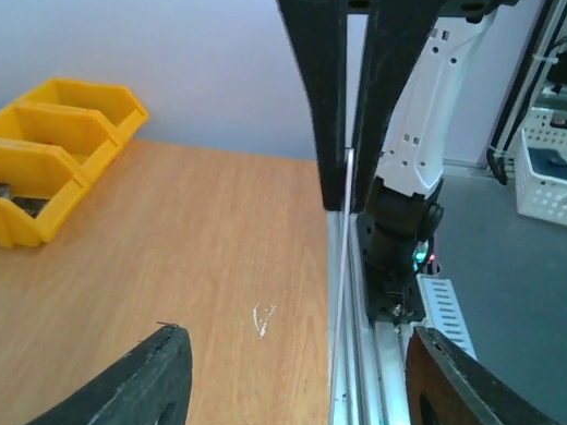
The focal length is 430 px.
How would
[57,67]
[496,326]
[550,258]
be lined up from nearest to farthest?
[496,326], [550,258], [57,67]

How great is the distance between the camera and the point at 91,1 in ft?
2.288

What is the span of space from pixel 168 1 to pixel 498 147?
63.7 cm

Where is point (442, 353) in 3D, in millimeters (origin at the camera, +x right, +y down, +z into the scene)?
(30, 27, 80)

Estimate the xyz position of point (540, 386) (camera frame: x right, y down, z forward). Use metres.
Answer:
(0.277, 0.188, 0.455)

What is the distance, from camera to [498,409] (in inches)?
2.40

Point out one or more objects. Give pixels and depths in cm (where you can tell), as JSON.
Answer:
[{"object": "thin pale-edged card", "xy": [340, 301]}, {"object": "small white scratch", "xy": [262, 319], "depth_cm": 49.4}, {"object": "brown wooden table", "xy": [168, 235], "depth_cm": 58.9}]

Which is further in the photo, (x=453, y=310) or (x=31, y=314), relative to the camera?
(x=453, y=310)

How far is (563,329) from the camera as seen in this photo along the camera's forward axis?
0.519 meters

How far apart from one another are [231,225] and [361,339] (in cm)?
24.6

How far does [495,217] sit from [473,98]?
0.216 metres

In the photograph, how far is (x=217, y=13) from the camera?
2.280 ft

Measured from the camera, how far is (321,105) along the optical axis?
11.5 cm

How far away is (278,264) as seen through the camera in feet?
1.861

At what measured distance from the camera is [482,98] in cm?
73.9

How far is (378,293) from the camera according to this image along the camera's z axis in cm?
52.6

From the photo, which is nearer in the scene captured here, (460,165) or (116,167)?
(116,167)
